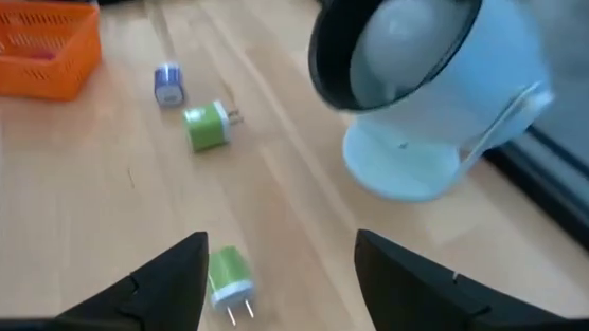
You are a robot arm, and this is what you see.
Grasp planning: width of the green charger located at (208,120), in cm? Edge to edge, the green charger located at (208,120) spans 3.8 cm.
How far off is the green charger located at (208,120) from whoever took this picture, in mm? Seen from the camera, the green charger located at (208,120) lies at a depth of 313 mm.
